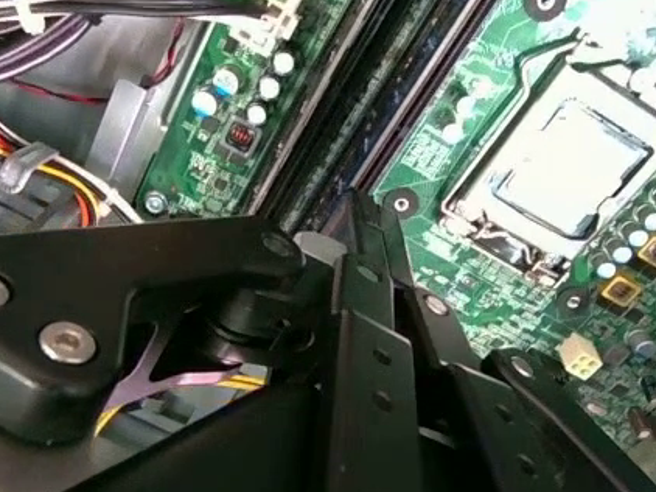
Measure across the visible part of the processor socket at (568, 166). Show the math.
Real span ≈ 4.9 cm
Opposite edges: (498, 127), (629, 200)
Span in the image = √((629 − 498)² + (200 − 127)²) = 150 px
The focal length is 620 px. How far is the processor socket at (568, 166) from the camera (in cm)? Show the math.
Depth = focal length × real span / span in the image = 620 × 4.9 / 150 = 20.3 cm
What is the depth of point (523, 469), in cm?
8.6
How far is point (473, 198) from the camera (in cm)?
20.3
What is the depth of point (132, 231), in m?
0.100
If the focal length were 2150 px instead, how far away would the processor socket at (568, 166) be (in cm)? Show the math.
Depth = focal length × real span / span in the image = 2150 × 4.9 / 150 = 70.2 cm
